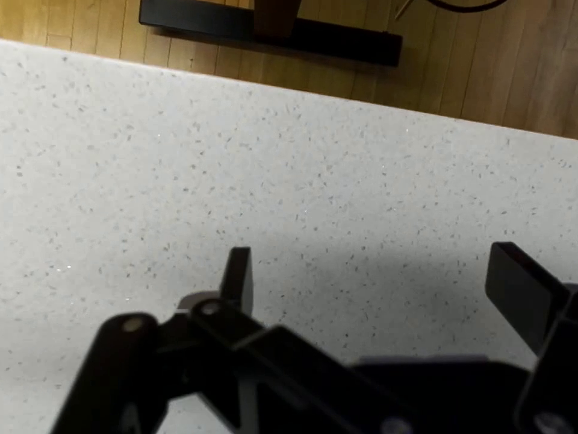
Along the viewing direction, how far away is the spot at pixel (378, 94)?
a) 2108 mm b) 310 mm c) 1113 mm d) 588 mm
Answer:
c
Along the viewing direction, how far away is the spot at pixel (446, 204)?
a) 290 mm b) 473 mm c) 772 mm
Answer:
a
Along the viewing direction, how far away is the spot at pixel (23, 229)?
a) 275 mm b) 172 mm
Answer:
a
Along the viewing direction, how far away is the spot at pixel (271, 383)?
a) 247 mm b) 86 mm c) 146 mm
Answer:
b
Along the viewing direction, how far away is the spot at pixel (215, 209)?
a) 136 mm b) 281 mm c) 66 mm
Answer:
b
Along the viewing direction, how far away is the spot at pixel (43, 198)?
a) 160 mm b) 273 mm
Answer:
b
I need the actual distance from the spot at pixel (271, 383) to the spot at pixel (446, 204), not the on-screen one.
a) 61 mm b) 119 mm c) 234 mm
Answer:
c
